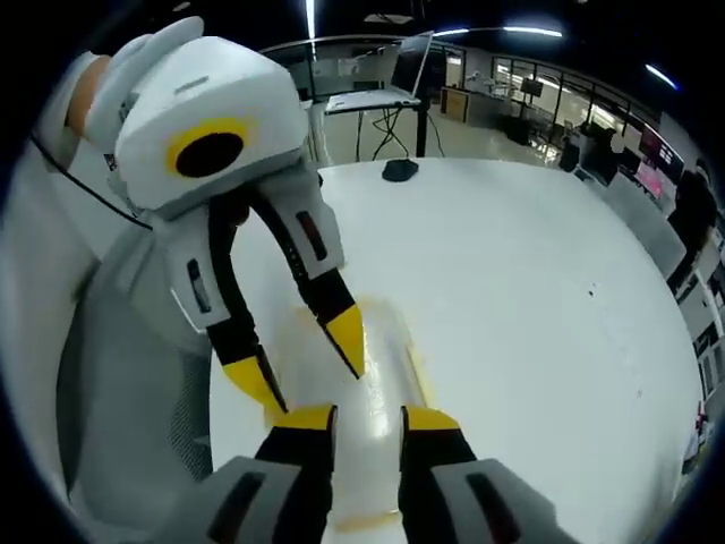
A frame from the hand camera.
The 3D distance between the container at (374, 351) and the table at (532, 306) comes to 226 millimeters.
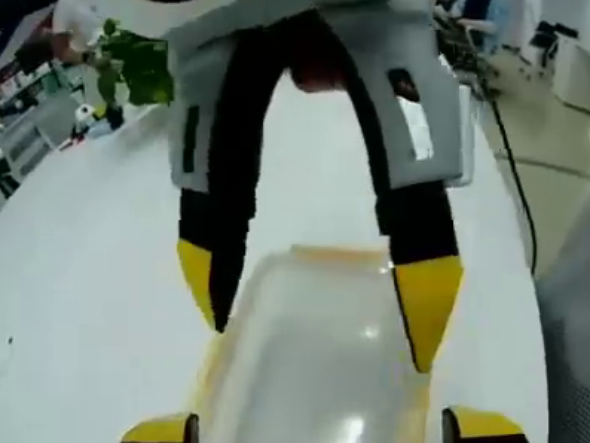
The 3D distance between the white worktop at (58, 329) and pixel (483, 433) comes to 396 millimeters.
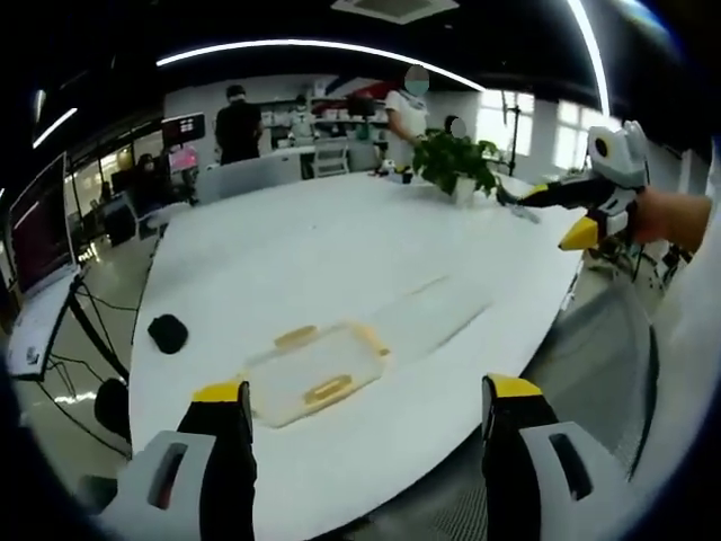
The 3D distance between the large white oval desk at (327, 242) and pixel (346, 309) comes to 234 millimeters.
